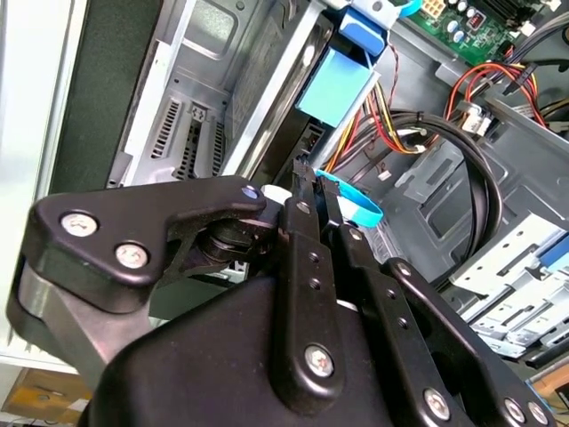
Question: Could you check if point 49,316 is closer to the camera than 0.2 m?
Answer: yes

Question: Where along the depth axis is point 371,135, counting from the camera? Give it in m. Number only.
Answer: 0.263

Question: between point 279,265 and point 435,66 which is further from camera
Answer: point 435,66

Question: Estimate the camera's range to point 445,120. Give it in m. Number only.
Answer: 0.254

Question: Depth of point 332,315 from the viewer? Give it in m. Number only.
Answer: 0.078

